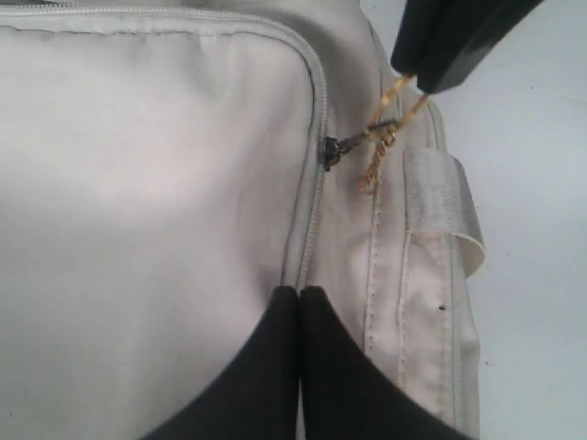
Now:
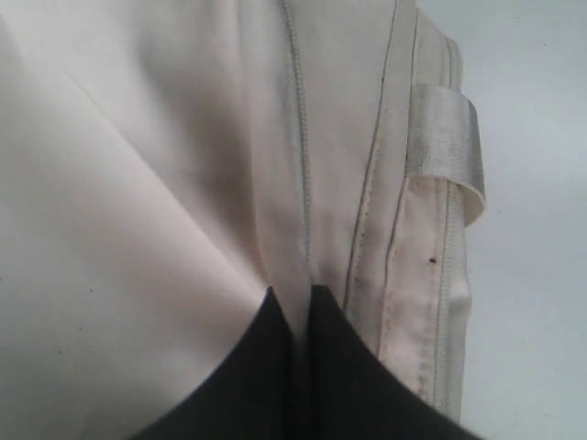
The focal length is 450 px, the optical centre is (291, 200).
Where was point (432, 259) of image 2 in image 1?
[441, 307]
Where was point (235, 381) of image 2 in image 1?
on the gripper
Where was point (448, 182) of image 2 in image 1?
[448, 234]
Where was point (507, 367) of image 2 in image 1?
[544, 409]
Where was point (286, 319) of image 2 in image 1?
on the gripper
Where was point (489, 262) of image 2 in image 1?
[511, 302]
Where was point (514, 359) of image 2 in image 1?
[550, 401]
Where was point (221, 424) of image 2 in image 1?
on the gripper
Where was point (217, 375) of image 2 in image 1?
on the gripper
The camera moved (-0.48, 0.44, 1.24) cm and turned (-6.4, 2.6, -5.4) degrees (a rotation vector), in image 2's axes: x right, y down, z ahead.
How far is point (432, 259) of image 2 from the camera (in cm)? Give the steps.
Same point in image 1: (441, 307)
Lens distortion: small
Corrected for the turn = (441, 307) rotated by (6.4, -2.6, 5.4) degrees = (408, 266)
Shift in x = 408 − 432 = -24 px
Pixels from centre = 408 − 291 = 117 px
Depth = (focal length × move right − pixels from centre × move ahead) / shift = (450 × (-0.48) − 117 × 1.24) / (-24) = (-216 − 145.08) / (-24) = -361.08 / (-24) = 15.0 cm
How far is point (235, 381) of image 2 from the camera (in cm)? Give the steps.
Same point in image 1: it moves with the camera, so can't triangulate
Depth ≈ 7.4 cm
